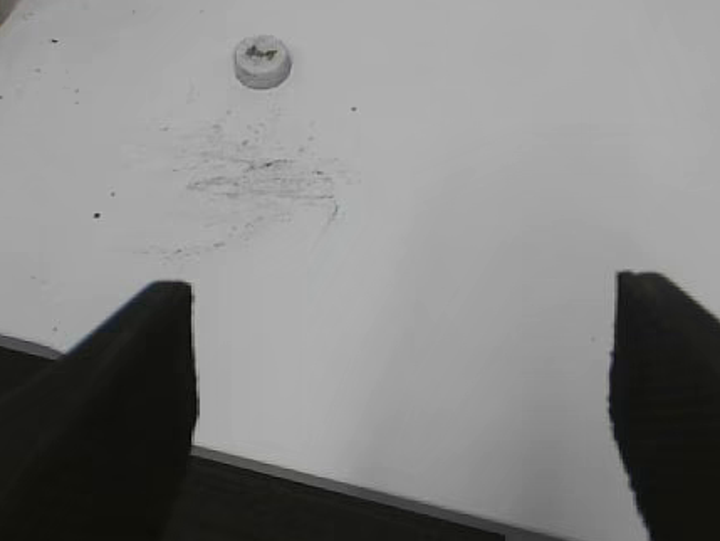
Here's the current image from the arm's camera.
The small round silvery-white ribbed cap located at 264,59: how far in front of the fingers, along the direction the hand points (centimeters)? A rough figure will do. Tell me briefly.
33 centimetres in the pointing direction.
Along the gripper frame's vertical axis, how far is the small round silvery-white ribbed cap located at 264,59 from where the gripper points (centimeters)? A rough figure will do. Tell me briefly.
It's 6 centimetres down.
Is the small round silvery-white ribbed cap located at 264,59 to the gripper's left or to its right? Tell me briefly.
From what I can see, left.
